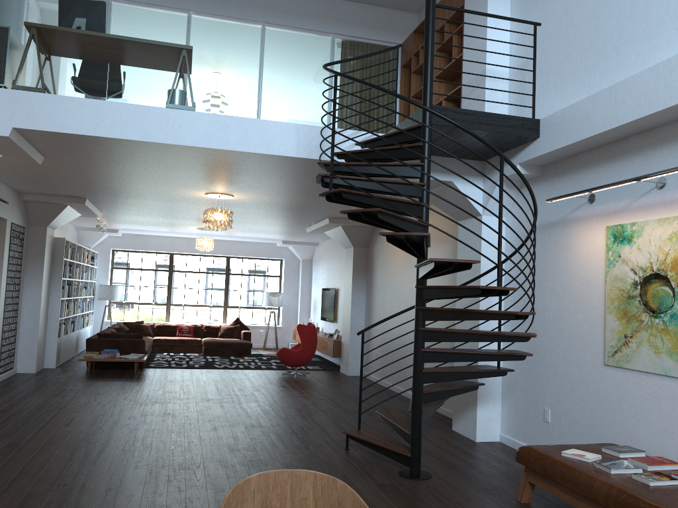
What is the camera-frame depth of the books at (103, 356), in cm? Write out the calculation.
Opposite edges: (93, 356), (116, 356)
Real size parallel to the image plane ≈ 41.1 cm
Apparent size = 116 - 93 = 23 px
Focal length ≈ 590 px
Depth = focal length * real size / apparent size = 590 * 41.1 / 23 = 1054.3 cm
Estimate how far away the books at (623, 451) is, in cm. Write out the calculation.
Opposite edges: (601, 451), (645, 451)
Real size parallel to the image plane ≈ 32.8 cm
Apparent size = 645 - 601 = 44 px
Depth = focal length * real size / apparent size = 590 * 32.8 / 44 = 439.8 cm
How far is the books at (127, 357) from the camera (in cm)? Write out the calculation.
Opposite edges: (116, 356), (141, 357)
Real size parallel to the image plane ≈ 44.3 cm
Apparent size = sqrt((141 - 116)^2 + (357 - 356)^2) = 25 px
Depth = focal length * real size / apparent size = 590 * 44.3 / 25 = 1045.5 cm
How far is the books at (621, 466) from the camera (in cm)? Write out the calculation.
Opposite edges: (596, 468), (640, 467)
Real size parallel to the image plane ≈ 29.7 cm
Apparent size = sqrt((640 - 596)^2 + (468 - 467)^2) = 44 px
Depth = focal length * real size / apparent size = 590 * 29.7 / 44 = 398.2 cm
